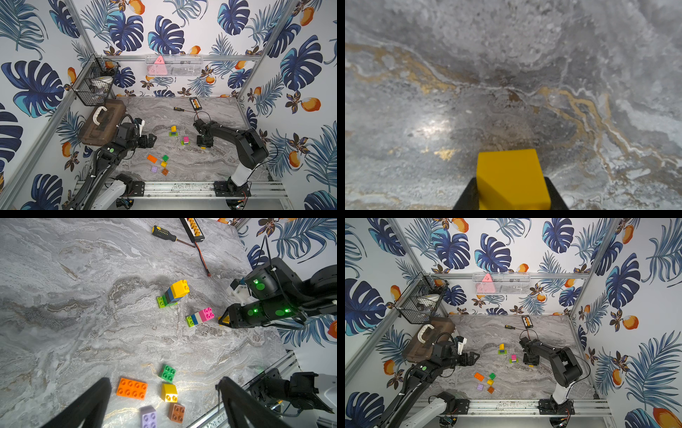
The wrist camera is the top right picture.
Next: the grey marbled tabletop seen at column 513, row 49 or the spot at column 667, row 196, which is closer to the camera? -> The nearer one is the grey marbled tabletop seen at column 513, row 49.
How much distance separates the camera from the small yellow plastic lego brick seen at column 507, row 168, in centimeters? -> 8.5 centimeters, roughly.
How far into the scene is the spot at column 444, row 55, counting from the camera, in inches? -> 2.7 inches from the camera.
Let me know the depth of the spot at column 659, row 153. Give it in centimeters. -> It's 10.9 centimeters away.
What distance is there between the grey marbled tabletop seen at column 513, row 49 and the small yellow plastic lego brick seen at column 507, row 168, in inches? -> About 2.1 inches.
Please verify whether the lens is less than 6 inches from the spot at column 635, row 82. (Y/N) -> Y
